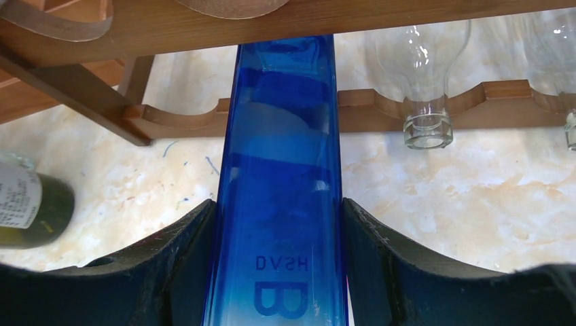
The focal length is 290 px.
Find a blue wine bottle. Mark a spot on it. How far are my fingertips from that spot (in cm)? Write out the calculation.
Where the fingertips would meet: pixel (280, 205), depth ≈ 14.9 cm
Blue wine bottle: pixel (278, 281), depth ≈ 11.7 cm
Ahead = object depth − fingertip depth = 11.7 − 14.9 = -3.2 cm
Right of the fingertips ≈ 0.0 cm
Down from the fingertips ≈ 2.6 cm
Total distance = √(ahead² + right² + down²) = √((-3.2)² + 0.0² + 2.6²) = 4.1 cm
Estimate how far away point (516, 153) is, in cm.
21.4
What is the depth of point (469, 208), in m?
0.211
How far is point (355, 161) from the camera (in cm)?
24.2
